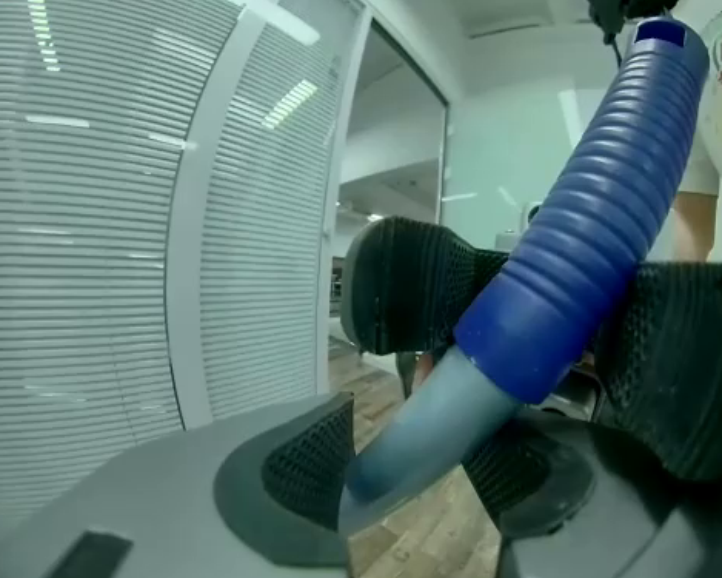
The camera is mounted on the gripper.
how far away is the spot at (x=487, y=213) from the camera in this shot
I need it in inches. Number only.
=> 53.4
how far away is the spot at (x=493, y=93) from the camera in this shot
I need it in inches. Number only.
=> 47.2
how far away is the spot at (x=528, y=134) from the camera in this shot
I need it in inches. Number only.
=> 42.8
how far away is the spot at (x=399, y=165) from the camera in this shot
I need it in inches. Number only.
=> 88.6
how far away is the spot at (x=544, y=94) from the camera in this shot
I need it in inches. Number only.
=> 37.6
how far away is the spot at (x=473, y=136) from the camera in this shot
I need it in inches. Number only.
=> 53.4
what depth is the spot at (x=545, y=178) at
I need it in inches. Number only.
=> 42.0
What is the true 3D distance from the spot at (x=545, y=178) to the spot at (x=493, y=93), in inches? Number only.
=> 31.2
